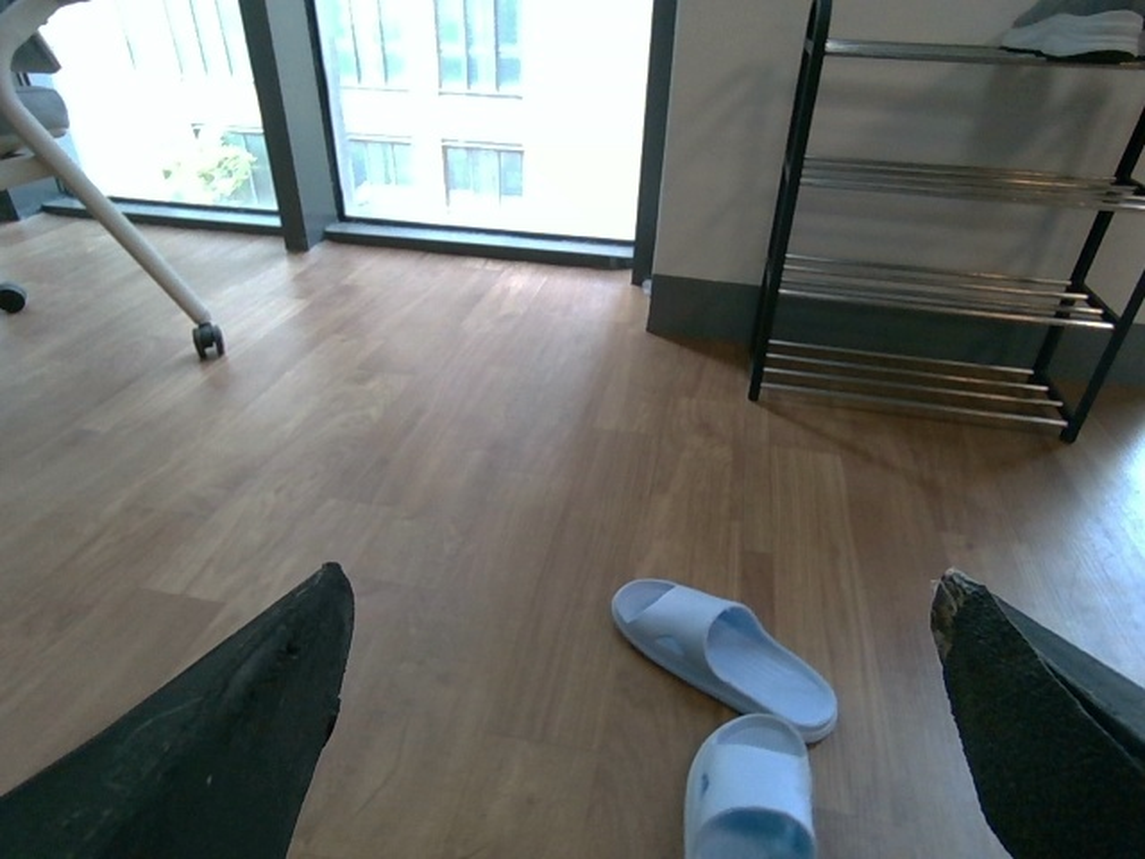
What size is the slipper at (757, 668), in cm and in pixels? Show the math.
Real span: about 23.8 cm
Edges: (620, 589), (836, 713)
Span in the image = sqrt((836 - 620)^2 + (713 - 589)^2) = 249 px
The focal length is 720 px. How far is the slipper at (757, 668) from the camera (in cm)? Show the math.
Depth = focal length * real span / span in the image = 720 * 23.8 / 249 = 68.8 cm
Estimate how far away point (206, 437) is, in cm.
105.6
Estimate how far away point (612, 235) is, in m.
1.88
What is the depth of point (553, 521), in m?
0.89
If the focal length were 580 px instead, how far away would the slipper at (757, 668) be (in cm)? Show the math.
Depth = focal length * real span / span in the image = 580 * 23.8 / 249 = 55.4 cm
